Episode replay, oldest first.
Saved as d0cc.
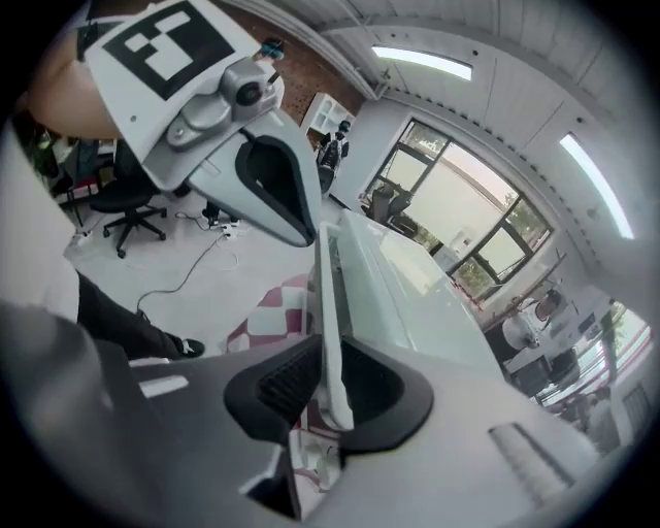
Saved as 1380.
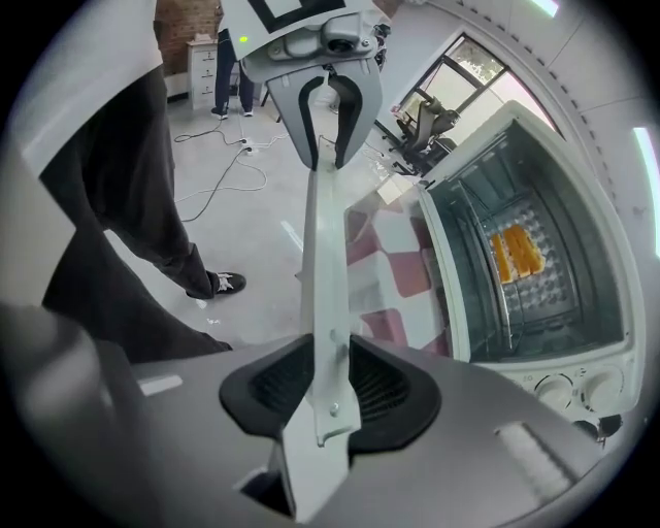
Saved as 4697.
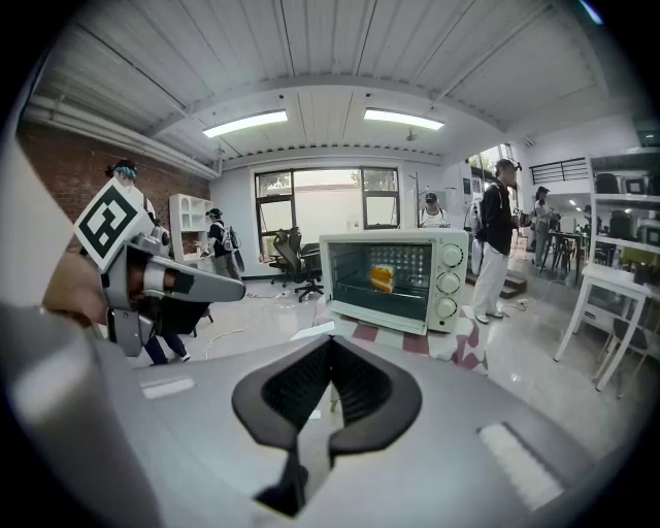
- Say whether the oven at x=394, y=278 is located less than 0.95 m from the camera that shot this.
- Yep
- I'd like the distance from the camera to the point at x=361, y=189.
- 3.52 m
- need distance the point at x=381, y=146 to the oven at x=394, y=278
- 3.81 m
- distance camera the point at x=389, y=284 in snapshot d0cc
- 0.18 m
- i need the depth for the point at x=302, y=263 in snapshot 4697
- 2.55 m
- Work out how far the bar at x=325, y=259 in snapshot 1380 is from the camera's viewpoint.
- 0.13 m
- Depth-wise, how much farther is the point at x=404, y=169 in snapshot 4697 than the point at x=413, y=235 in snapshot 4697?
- 2.98 m
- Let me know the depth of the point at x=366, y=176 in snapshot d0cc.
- 3.10 m
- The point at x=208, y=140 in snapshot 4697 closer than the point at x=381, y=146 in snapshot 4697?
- Yep
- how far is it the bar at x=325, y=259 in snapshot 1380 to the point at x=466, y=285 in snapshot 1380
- 0.23 m
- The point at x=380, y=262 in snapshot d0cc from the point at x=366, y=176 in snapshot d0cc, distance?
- 3.45 m
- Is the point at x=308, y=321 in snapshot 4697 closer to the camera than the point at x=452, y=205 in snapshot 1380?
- Nope
